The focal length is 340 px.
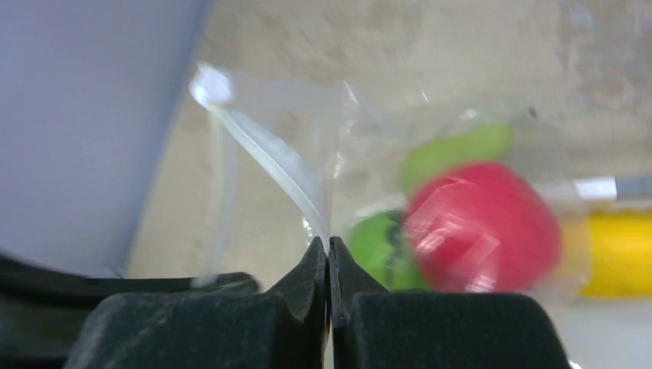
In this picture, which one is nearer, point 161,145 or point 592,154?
point 592,154

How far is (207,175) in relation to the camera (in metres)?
0.495

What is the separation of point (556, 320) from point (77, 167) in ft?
2.039

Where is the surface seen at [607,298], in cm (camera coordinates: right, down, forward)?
(17.0, 6.8, 20.4)

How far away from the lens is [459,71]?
12.80 inches

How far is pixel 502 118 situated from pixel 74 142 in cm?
56.5

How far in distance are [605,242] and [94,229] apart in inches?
25.65

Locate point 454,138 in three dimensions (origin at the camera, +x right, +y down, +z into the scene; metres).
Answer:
(0.113, -0.047, 0.310)

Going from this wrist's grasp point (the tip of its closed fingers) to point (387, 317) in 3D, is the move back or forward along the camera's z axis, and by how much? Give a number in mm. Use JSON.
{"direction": "back", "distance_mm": 115}

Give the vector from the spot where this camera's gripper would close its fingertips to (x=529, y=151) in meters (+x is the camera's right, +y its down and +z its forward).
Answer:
(0.168, -0.058, 0.132)

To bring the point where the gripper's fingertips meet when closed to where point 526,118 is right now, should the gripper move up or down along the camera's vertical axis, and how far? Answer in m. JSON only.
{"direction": "up", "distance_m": 0.088}

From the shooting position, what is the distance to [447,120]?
12.73 inches

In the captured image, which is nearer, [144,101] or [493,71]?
[493,71]

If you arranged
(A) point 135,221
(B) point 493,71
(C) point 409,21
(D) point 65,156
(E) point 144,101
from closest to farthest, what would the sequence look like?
1. (B) point 493,71
2. (C) point 409,21
3. (D) point 65,156
4. (E) point 144,101
5. (A) point 135,221

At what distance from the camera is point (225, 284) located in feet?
0.580

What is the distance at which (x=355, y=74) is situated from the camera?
1.272 ft

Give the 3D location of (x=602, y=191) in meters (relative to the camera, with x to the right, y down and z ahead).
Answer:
(0.153, 0.001, 0.187)

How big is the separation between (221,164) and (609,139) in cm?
43.9

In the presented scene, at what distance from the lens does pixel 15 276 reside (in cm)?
11.8

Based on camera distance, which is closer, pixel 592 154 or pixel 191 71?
pixel 592 154

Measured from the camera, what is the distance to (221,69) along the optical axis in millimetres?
518

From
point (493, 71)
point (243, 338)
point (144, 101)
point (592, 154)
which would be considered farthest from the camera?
point (144, 101)

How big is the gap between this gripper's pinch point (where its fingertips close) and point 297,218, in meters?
0.252

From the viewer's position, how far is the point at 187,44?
57.9 centimetres

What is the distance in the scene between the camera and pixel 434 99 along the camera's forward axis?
334 mm

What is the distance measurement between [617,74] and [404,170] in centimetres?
18.4
